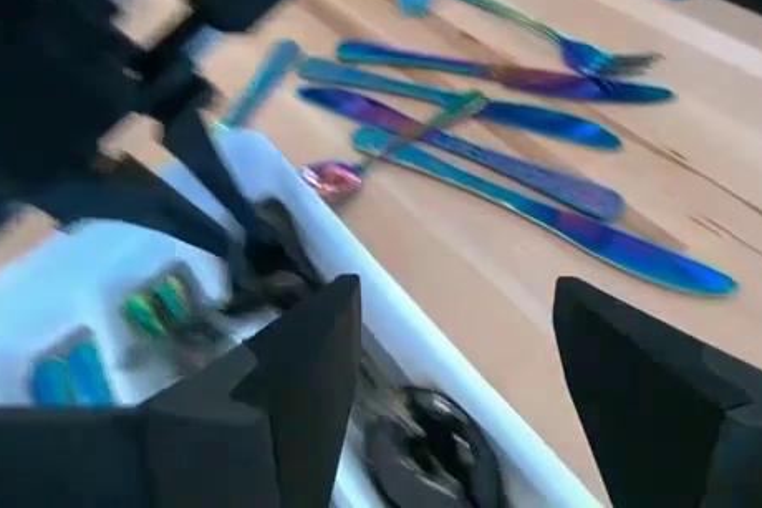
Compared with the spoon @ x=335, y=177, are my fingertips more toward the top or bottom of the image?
The fingertips are closer to the bottom edge than the spoon @ x=335, y=177.
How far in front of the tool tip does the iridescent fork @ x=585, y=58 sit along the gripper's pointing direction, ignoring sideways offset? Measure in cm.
Estimated 27.5 cm.
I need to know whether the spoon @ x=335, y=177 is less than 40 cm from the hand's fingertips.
Yes.
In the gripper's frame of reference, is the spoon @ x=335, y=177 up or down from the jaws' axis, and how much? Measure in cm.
You'd move 4.2 cm down.
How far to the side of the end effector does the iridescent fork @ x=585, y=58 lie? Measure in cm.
It's 10.5 cm right.
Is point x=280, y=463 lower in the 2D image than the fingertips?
Yes.
